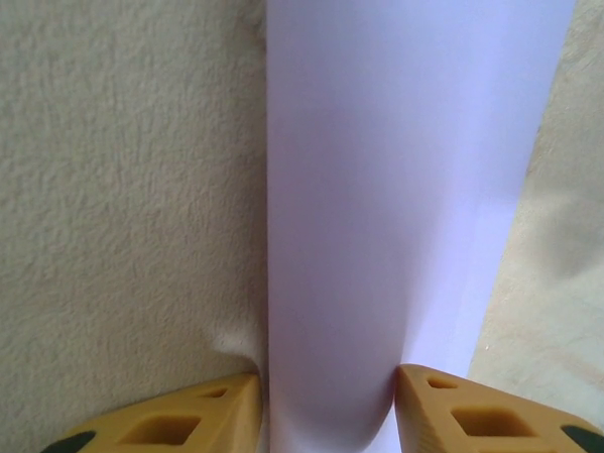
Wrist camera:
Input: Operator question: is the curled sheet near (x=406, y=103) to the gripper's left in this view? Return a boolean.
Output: False
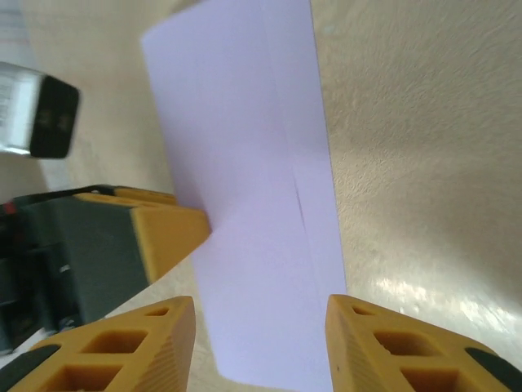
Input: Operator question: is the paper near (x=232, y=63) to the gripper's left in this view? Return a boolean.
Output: True
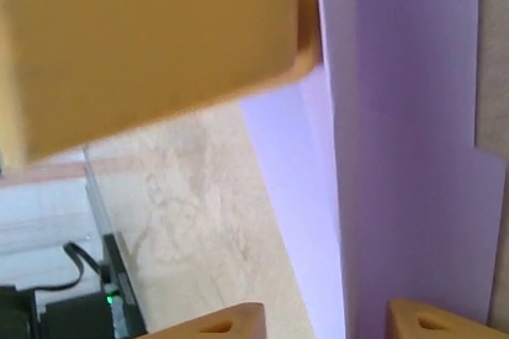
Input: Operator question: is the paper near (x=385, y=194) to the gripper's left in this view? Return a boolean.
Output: False
